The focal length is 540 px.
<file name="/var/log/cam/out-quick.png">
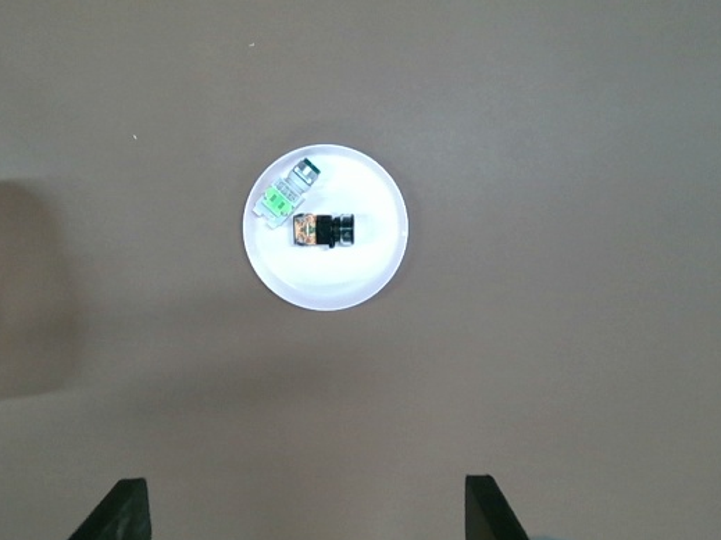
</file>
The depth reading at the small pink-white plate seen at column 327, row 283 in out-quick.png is 0.62 m.
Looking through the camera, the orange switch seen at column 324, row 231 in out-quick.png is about 0.59 m away.
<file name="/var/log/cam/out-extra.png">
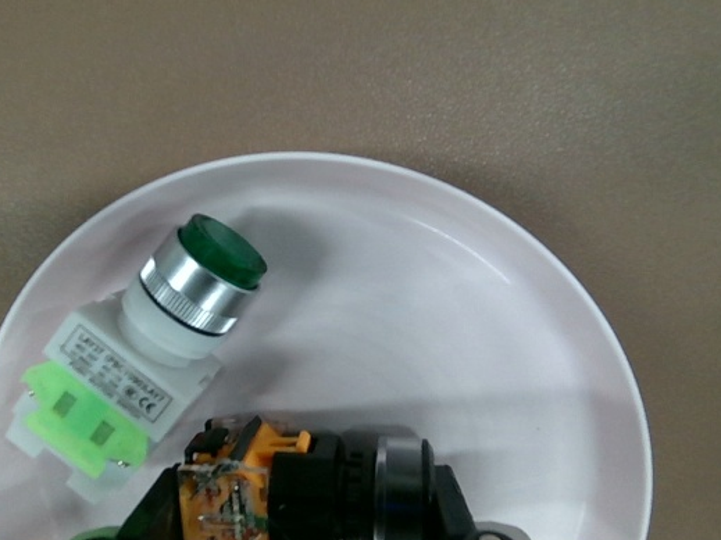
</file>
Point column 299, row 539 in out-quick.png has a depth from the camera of 0.66 m.
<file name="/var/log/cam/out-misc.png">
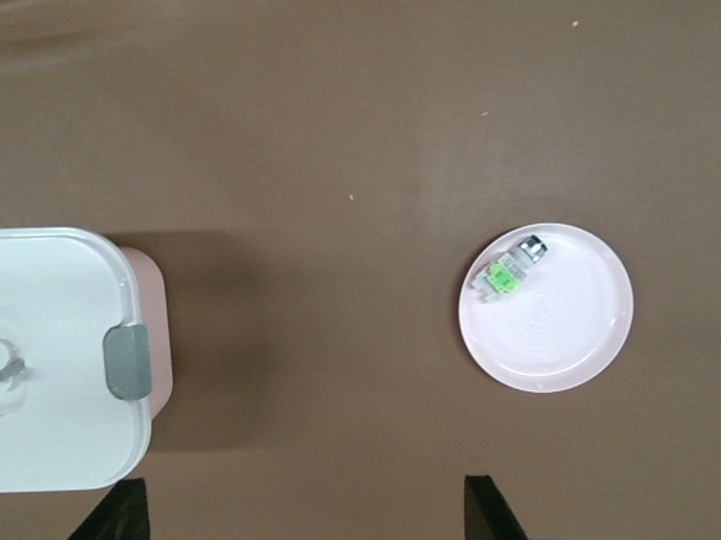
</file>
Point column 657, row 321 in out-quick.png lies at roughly 0.63 m from the camera.
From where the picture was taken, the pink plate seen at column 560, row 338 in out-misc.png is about 0.60 m away.
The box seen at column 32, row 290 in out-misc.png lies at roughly 0.45 m from the camera.
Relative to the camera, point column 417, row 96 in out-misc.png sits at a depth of 0.59 m.
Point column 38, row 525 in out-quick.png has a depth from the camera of 0.65 m.
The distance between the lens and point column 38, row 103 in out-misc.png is 0.60 m.
